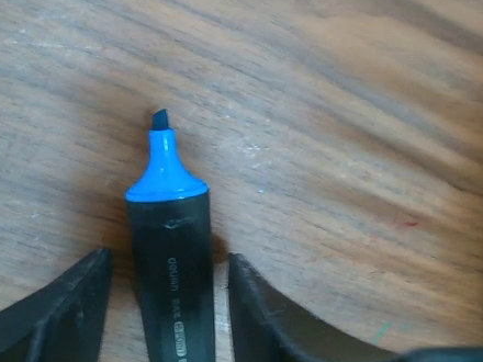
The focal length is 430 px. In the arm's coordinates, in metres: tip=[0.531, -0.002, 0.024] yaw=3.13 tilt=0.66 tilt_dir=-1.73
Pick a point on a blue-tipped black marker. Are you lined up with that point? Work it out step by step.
Blue-tipped black marker: at (168, 201)
Spot straight below the gripper: (167, 261)
Gap right in the picture ≈ 0.000 m
Gap up in the picture ≈ 0.025 m
Picture right, in the arm's axes = (cos(yaw), sin(yaw)) = (cos(3.13), sin(3.13)) = (-1.000, 0.012)
Picture up, in the arm's axes = (-sin(yaw), cos(yaw)) = (-0.012, -1.000)
Move = gap right · picture right + gap up · picture up = 0.000 · (-1.000, 0.012) + 0.025 · (-0.012, -1.000) = (0.000, -0.025) m
Goal = tip + move = (0.531, -0.002) + (0.000, -0.025) = (0.531, -0.027) m
Length of the move = √(0.000² + (-0.025)²) = 0.025 m
Lined up (within 0.02 m)? 0.025 ≥ 0.02, so no
